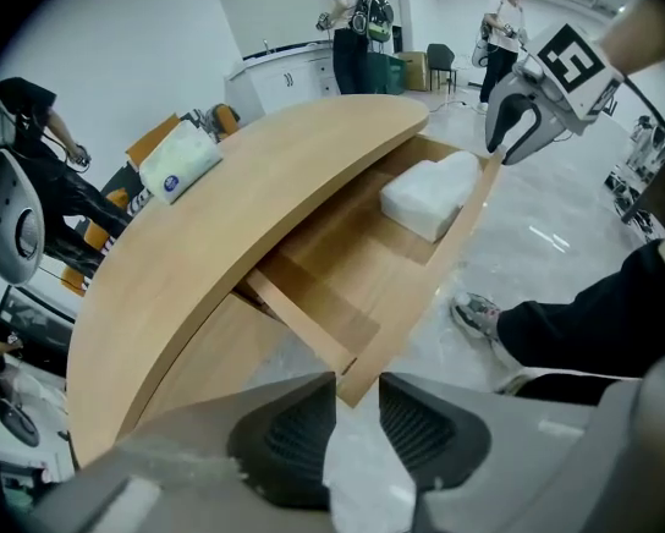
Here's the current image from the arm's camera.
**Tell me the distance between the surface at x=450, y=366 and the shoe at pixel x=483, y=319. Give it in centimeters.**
15.1cm.

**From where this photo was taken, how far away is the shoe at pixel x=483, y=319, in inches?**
14.5in.

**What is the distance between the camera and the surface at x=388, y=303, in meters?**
0.191m.

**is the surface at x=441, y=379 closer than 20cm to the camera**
No.

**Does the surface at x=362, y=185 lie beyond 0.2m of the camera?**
Yes.

